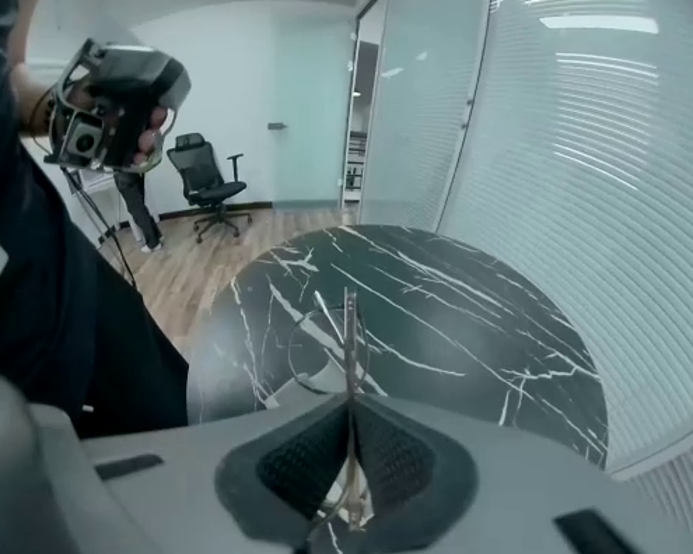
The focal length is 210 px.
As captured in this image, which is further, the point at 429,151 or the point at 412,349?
the point at 429,151

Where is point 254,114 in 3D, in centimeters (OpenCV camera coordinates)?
(-98.8, -177.2, 187.1)

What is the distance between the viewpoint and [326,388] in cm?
24.6

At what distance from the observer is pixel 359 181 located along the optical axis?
2.86m

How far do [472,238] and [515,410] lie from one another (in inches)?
25.56

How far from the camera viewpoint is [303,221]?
2.22m

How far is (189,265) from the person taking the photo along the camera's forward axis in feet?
4.75

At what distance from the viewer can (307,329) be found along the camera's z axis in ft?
1.05

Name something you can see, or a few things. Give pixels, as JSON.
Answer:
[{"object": "glasses", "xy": [346, 333]}]

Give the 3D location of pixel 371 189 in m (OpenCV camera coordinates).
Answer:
(0.201, -0.702, 1.625)

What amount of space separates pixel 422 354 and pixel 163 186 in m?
2.99

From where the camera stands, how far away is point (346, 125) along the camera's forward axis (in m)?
2.17

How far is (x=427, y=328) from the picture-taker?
343mm

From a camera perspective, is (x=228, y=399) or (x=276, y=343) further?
(x=276, y=343)

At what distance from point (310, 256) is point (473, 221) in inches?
24.66

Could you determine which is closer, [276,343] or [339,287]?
[276,343]

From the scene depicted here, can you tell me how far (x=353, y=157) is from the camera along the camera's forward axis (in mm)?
2623

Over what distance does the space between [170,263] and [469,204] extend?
2046mm
